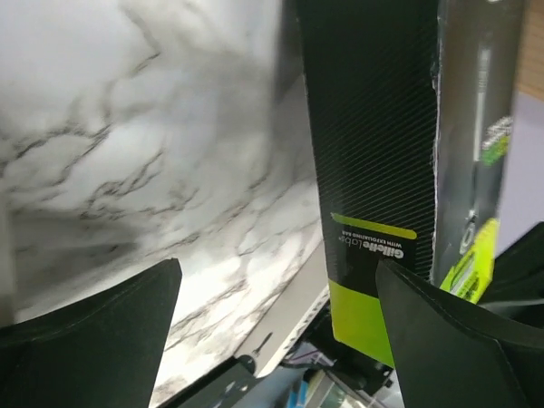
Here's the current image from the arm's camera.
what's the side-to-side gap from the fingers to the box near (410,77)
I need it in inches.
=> right: 1.7
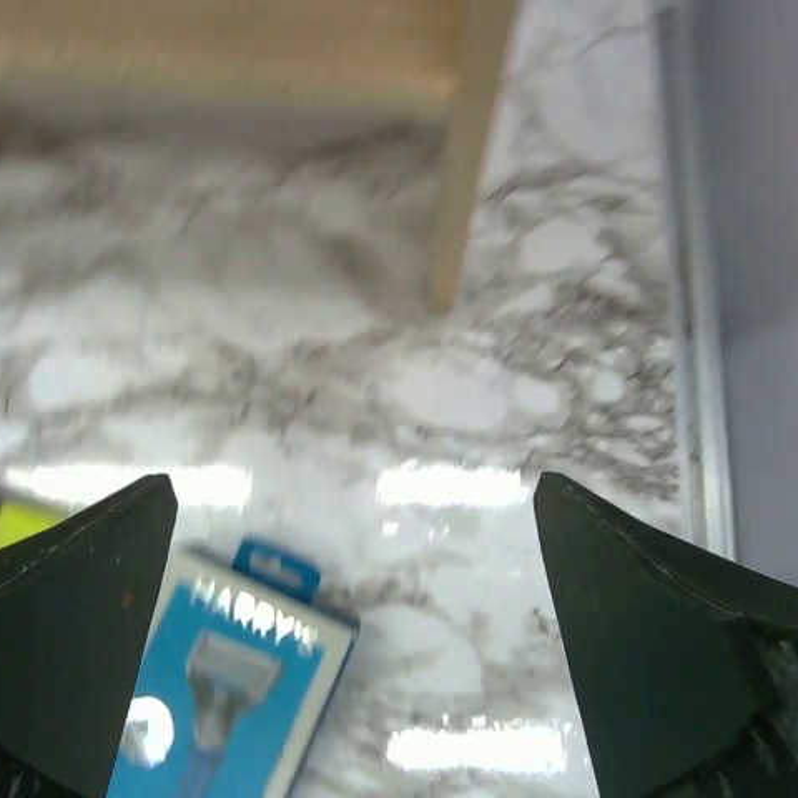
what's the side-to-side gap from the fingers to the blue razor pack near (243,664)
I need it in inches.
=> left: 2.6
